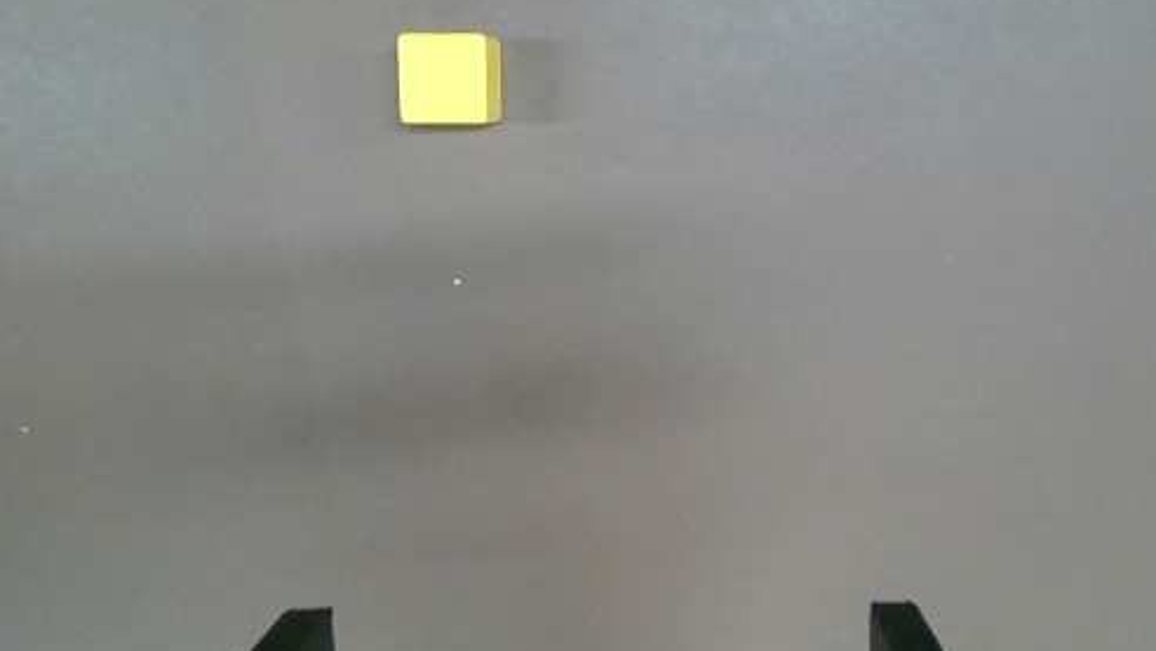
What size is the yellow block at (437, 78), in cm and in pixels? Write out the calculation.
True size: about 5.4 cm
Edge pixels: (400, 78), (499, 78)
Size in pixels = 499 - 400 = 99 px
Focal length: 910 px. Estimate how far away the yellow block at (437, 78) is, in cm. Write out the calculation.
Distance = focal length * true size / size in pixels = 910 * 5.4 / 99 = 49.6 cm
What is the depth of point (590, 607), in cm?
62.9
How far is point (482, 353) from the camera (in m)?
0.593
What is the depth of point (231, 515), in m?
0.620
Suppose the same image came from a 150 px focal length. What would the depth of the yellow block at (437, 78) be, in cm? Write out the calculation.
Distance = focal length * true size / size in pixels = 150 * 5.4 / 99 = 8.2 cm
